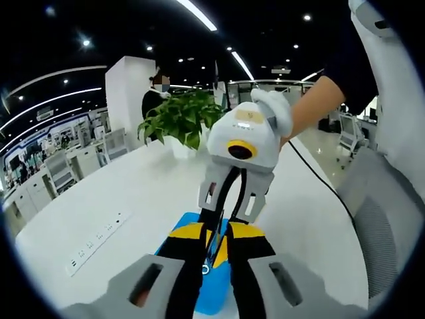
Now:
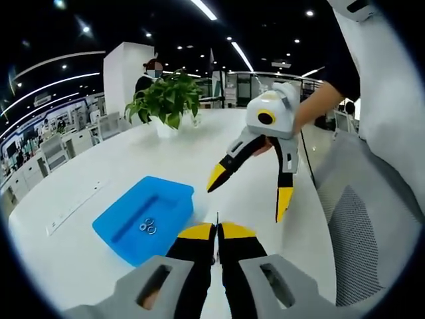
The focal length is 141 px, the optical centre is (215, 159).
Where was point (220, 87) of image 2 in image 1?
[227, 99]
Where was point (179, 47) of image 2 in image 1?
[180, 60]
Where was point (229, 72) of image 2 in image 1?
[230, 82]
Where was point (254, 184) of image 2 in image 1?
[291, 207]
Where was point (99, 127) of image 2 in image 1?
[105, 144]
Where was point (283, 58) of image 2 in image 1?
[282, 65]
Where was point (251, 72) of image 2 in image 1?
[251, 80]
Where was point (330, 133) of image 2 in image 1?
[335, 135]
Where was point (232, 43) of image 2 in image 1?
[232, 53]
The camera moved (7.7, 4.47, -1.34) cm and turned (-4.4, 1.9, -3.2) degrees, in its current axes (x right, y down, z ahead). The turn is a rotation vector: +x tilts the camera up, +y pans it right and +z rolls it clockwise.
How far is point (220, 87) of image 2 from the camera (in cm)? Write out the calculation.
In image 1: (227, 99)
Lens distortion: too large to triangulate
Estimated depth ≈ 181.2 cm
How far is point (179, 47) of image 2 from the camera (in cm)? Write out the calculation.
In image 1: (180, 60)
Lens distortion: too large to triangulate
Estimated depth ≈ 309.6 cm
